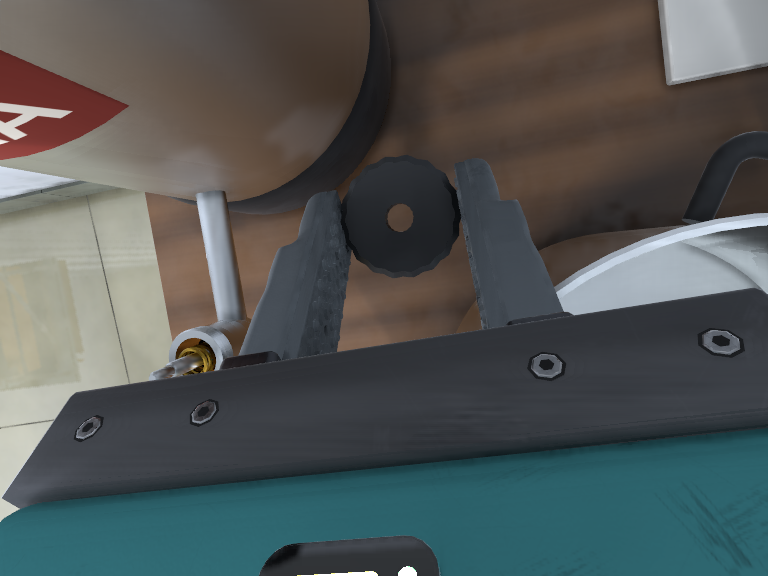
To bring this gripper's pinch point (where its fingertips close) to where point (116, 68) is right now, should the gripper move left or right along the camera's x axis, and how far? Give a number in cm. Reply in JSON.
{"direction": "left", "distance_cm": 7.8}

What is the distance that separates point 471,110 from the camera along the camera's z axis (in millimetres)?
320

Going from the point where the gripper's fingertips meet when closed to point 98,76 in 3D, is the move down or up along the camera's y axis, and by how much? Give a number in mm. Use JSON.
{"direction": "up", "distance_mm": 28}

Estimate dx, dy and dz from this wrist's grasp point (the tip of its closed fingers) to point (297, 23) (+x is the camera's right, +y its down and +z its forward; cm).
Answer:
(-3.9, -7.3, 2.2)

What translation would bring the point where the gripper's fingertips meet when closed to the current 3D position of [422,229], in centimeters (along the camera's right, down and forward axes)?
(0.6, 1.1, -1.2)

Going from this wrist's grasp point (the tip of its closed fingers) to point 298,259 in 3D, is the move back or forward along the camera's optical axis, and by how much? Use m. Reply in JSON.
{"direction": "back", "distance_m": 0.032}

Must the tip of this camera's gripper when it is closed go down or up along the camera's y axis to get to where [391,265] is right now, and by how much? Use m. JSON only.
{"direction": "down", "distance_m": 0.022}

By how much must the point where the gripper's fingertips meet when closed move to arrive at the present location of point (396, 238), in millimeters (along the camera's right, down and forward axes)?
(-2, 13, -10)

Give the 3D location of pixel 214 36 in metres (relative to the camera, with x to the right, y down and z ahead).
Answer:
(-0.053, -0.078, 0.138)

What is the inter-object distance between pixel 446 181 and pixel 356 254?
36 mm

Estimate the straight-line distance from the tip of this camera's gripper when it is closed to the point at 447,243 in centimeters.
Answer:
2.4

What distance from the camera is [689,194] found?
0.303m

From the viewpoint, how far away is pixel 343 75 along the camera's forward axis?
9.21 inches

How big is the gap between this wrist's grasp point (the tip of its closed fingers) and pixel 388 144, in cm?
19.8

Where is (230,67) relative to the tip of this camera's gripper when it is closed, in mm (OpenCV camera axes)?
(-58, -47, 4)

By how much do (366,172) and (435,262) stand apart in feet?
0.116

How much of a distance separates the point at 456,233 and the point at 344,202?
37 mm

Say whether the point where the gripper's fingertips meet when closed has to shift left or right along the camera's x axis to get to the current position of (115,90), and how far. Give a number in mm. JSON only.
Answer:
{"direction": "left", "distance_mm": 83}

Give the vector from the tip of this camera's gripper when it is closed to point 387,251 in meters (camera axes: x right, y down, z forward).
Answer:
(-0.004, 0.017, -0.009)

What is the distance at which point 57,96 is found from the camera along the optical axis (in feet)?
0.388
